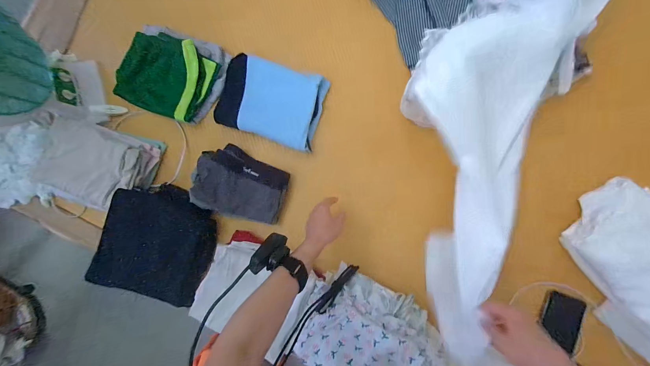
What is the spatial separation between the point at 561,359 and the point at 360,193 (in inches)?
16.19

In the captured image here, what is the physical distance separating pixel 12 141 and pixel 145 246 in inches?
19.60

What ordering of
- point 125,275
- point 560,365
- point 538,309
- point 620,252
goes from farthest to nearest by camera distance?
point 125,275
point 538,309
point 620,252
point 560,365

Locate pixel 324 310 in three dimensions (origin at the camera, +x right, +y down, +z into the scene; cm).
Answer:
(-0.1, 26.2, 57.4)

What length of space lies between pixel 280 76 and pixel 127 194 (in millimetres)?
463

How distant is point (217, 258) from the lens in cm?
60.9

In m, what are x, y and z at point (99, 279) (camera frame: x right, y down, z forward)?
(-0.525, 0.224, 0.646)

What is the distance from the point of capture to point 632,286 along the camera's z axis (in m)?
0.534

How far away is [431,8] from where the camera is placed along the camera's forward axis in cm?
66.1

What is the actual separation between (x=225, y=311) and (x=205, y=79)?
1.876 feet

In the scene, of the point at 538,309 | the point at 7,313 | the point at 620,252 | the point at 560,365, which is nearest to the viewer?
the point at 560,365

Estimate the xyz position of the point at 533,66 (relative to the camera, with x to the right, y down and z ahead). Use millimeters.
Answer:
(367, -204, 489)

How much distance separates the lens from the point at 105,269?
0.654 m

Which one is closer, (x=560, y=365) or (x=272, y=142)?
(x=560, y=365)

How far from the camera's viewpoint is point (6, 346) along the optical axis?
1.059 metres

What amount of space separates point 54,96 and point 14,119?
14.9cm

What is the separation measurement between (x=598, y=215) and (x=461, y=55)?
42.3cm

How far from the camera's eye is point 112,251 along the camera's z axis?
2.180ft

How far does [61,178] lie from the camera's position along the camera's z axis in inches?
27.58

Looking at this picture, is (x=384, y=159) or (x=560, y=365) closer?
(x=560, y=365)

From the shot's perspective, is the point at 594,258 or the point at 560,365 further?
the point at 594,258

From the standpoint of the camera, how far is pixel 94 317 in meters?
0.647

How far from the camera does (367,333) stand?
53.5cm
